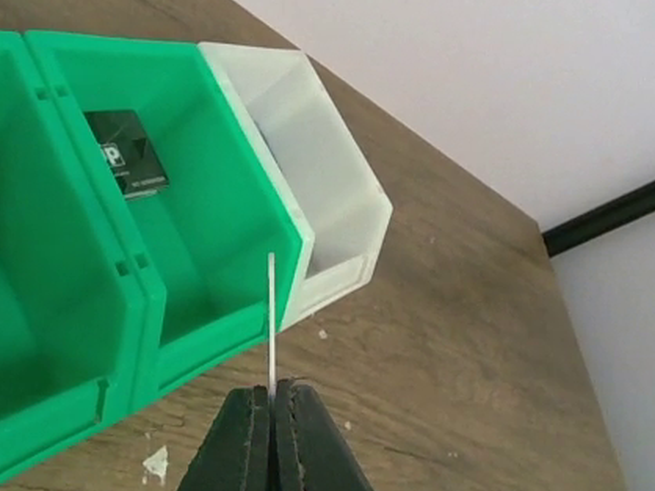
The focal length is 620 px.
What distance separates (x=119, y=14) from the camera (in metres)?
0.451

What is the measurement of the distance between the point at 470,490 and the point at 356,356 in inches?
5.77

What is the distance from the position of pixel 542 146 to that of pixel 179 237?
1.868ft

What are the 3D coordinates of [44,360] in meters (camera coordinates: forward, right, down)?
(0.289, -0.137, 0.055)

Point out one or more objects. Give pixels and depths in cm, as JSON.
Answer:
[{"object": "black block", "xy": [124, 156], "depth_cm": 36.0}]

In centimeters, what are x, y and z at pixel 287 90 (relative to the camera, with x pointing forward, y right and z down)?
(46.9, -3.1, -12.0)

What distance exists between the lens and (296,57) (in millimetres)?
455

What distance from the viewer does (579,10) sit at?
632mm

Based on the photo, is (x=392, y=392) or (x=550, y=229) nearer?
(x=392, y=392)

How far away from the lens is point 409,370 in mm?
526

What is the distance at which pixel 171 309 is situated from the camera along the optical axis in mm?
364

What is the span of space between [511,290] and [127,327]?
58.7cm

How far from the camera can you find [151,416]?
0.327 metres

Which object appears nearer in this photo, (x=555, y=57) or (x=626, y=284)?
(x=555, y=57)

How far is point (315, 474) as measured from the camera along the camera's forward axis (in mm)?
66

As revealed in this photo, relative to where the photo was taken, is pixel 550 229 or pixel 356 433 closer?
pixel 356 433

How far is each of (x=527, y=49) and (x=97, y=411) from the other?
587 millimetres

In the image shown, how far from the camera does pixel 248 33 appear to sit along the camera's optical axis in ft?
1.901
